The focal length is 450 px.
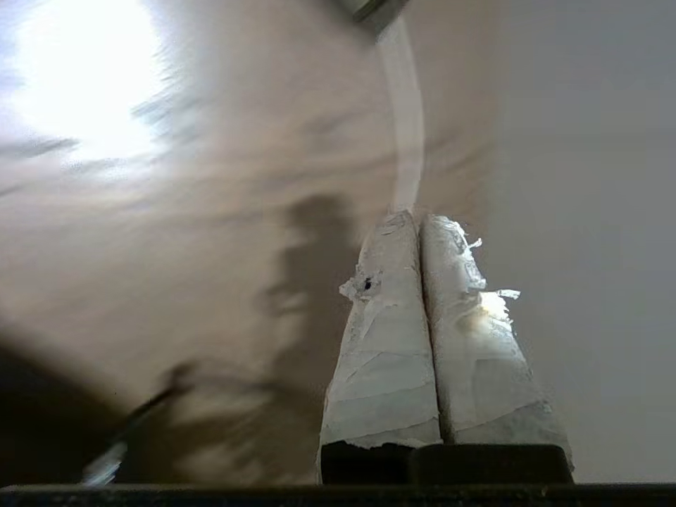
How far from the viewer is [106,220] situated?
1.657ft

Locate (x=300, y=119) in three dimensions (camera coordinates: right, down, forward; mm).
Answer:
(-43, -156, 533)

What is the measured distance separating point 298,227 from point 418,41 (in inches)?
10.64

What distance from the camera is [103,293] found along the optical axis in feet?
1.72

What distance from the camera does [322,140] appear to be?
545mm

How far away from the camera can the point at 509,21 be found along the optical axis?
570mm

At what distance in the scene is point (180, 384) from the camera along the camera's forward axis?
57.3 cm

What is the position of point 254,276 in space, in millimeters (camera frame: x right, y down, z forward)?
(-101, 28, 565)

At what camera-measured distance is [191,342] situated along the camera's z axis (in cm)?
56.5

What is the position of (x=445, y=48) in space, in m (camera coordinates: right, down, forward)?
(0.134, -0.257, 0.558)

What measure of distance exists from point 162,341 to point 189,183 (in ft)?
0.63

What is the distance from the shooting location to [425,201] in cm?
60.0

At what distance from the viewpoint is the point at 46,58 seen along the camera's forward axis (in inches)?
17.99

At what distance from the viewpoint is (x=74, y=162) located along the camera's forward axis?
48.4cm

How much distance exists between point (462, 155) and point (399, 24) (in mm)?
182

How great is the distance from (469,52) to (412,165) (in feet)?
0.53

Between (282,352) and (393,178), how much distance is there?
269 mm

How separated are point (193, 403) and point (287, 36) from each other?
45.4cm
